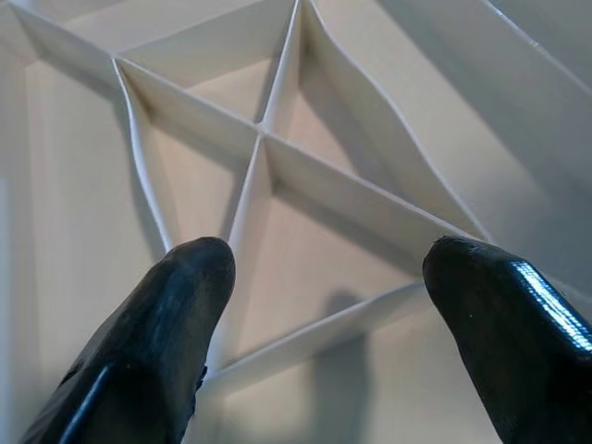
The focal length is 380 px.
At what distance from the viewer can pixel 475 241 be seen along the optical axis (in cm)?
8.6

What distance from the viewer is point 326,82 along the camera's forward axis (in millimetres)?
188

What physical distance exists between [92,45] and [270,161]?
10.5 centimetres

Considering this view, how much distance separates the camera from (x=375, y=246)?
0.146 m

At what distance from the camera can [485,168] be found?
0.156 metres

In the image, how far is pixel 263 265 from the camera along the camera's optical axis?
150 mm

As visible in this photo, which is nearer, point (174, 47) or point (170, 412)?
point (170, 412)

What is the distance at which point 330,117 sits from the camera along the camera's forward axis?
0.178 metres

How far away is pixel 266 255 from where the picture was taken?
15.1 cm

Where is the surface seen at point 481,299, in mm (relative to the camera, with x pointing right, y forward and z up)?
(36, 75, -15)

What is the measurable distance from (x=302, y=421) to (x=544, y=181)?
0.130 m

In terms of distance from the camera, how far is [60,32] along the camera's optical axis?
182 millimetres

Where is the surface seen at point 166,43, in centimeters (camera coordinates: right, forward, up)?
(-6.2, 17.4, 8.3)

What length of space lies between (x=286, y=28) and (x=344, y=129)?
60 millimetres

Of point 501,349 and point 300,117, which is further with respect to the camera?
point 300,117

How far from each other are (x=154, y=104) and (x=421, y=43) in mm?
137

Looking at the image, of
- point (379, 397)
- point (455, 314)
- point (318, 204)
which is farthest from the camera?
point (318, 204)

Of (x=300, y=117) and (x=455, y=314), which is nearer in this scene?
(x=455, y=314)

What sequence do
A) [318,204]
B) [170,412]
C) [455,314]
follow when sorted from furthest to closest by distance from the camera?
[318,204] > [455,314] > [170,412]

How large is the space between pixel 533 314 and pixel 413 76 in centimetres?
15.1

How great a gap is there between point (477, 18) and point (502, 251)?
0.140m

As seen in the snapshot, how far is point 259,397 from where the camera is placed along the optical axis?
0.124 meters

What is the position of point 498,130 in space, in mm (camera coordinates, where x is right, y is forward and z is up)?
(87, 164, 40)
